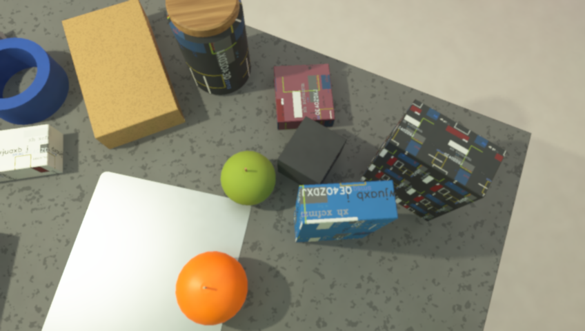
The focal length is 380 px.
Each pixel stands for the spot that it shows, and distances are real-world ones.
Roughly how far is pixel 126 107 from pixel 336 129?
28.5cm

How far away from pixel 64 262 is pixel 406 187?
1.419ft

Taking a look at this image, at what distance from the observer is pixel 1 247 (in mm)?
478

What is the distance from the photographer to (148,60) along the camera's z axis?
0.516 metres

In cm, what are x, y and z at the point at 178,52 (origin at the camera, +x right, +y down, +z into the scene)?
(-17.2, -17.0, 56.9)

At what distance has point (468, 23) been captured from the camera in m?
1.437

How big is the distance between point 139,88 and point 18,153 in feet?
0.554

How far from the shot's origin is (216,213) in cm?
49.8

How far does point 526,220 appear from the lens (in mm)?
1217

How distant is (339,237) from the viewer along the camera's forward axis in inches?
18.39

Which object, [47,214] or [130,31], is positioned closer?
[47,214]

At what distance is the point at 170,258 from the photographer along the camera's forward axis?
0.479 meters

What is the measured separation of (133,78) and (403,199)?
39.0cm

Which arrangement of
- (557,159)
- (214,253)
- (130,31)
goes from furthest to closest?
(557,159) → (130,31) → (214,253)

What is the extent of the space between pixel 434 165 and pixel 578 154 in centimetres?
124.2

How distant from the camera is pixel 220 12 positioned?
16.38 inches

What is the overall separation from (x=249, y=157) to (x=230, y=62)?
12.4cm

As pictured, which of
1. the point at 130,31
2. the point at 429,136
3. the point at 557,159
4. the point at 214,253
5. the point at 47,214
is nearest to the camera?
the point at 429,136

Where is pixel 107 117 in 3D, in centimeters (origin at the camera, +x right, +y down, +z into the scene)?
(-23.8, -6.2, 48.9)

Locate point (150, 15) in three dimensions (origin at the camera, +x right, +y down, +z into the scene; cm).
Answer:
(-22.0, -23.3, 58.7)

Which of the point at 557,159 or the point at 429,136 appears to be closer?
the point at 429,136

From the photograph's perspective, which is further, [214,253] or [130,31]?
[130,31]

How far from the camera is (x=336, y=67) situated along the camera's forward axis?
56.9 centimetres
